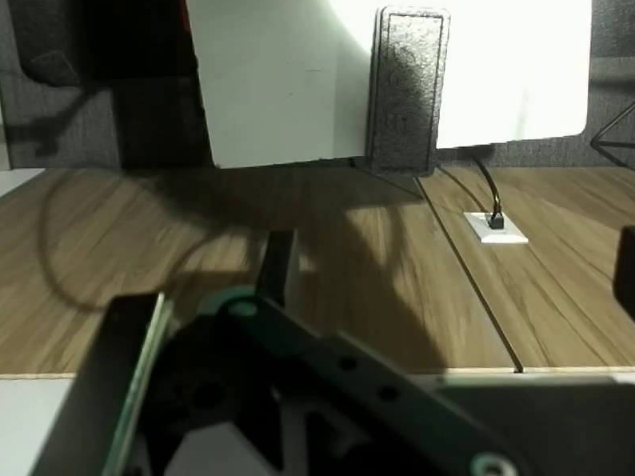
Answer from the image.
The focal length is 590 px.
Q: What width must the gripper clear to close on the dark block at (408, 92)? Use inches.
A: Around 2.2 in across.
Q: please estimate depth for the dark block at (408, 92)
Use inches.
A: It's roughly 17.6 in from the lens.
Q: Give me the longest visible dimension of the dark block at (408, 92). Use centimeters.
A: It's 12.3 cm long.
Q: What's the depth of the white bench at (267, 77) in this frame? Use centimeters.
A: Roughly 45.2 cm.
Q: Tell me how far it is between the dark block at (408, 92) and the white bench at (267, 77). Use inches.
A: Estimated: 4.3 in.
